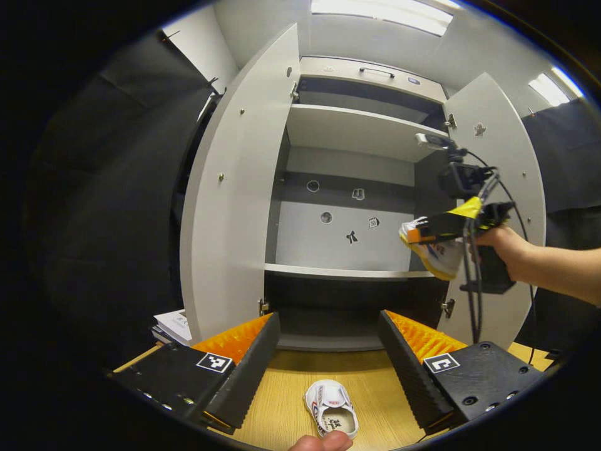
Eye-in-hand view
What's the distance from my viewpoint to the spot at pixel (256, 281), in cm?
34.2 cm

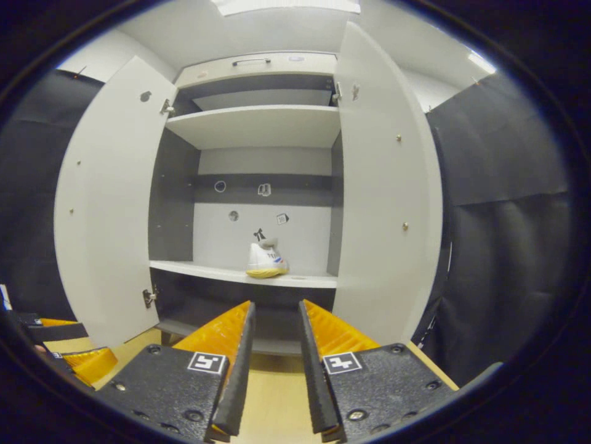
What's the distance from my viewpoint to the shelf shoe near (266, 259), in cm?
38.1 cm

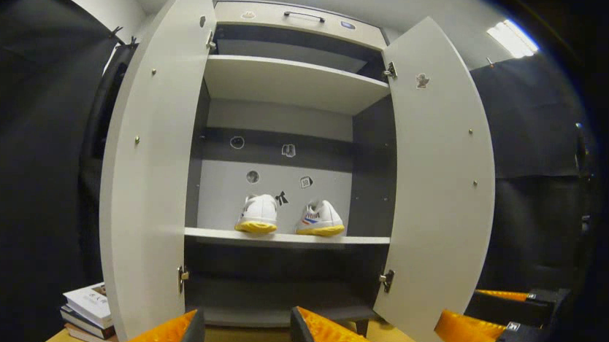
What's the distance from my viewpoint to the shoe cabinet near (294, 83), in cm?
58.6 cm

